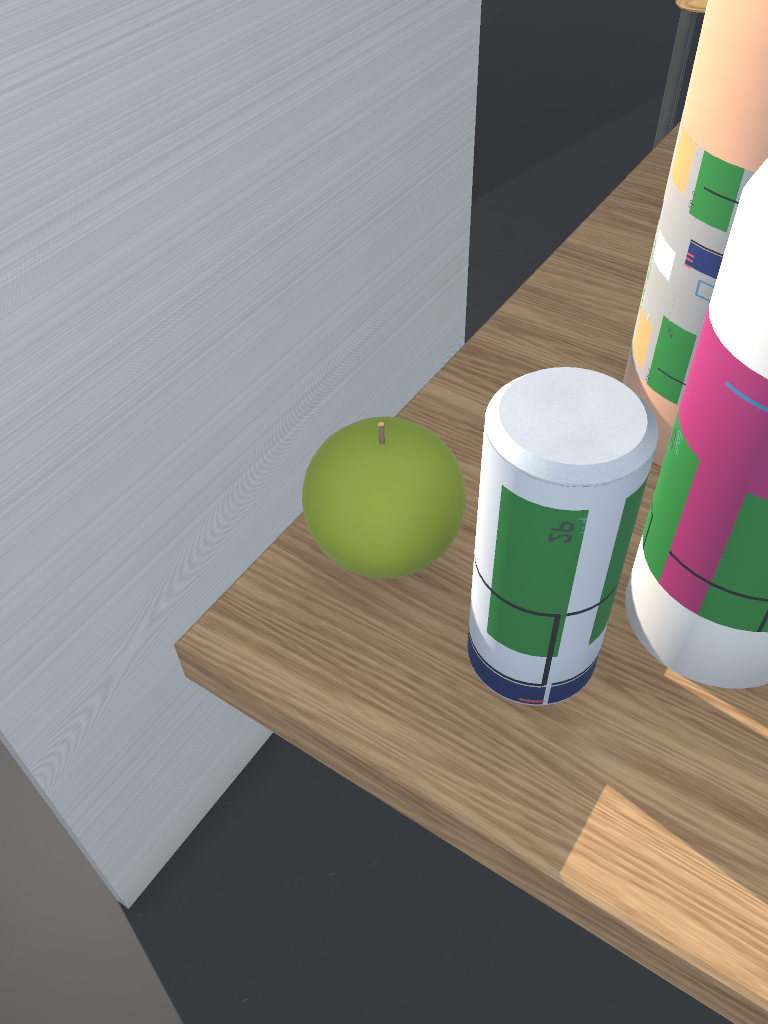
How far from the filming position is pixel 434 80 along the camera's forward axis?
903 millimetres

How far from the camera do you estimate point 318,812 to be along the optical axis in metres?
1.147

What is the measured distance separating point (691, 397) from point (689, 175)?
0.114 metres

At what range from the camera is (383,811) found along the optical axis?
1.145 m

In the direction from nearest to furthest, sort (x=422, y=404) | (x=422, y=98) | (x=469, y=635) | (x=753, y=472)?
(x=753, y=472), (x=469, y=635), (x=422, y=404), (x=422, y=98)

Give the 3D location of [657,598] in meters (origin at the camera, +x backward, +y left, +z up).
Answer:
(-0.348, -0.108, -0.034)

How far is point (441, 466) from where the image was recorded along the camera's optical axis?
36.5cm

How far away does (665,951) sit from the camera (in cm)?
29.6

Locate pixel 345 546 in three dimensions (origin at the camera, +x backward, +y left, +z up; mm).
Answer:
(-363, 16, -14)

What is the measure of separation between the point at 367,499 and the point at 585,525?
10.8 centimetres

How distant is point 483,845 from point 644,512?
178 millimetres

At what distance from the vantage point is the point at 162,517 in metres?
0.813

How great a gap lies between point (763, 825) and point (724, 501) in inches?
4.81

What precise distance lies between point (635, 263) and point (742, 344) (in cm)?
33.1

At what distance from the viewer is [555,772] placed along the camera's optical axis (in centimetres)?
33.5

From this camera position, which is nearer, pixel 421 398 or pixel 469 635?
pixel 469 635

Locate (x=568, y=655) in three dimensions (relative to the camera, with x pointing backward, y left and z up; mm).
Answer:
(-324, -68, -53)

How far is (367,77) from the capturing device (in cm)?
80.6

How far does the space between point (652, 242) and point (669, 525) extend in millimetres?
323

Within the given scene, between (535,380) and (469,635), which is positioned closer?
(535,380)

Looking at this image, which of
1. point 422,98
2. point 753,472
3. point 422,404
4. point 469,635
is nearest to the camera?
point 753,472

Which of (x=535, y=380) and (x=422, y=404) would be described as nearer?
(x=535, y=380)

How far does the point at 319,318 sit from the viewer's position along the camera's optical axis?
2.956 feet
